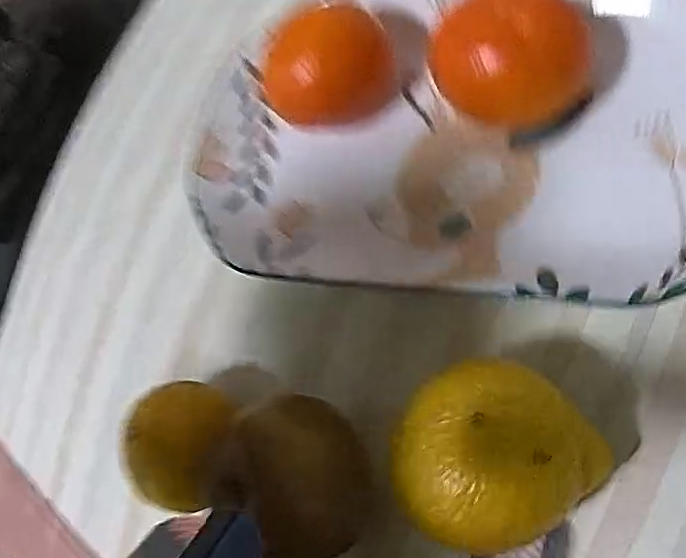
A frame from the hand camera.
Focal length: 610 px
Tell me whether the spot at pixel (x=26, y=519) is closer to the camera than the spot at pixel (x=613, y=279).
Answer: no
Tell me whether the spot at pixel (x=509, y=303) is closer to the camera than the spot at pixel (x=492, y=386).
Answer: no
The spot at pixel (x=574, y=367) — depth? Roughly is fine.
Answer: 21 cm
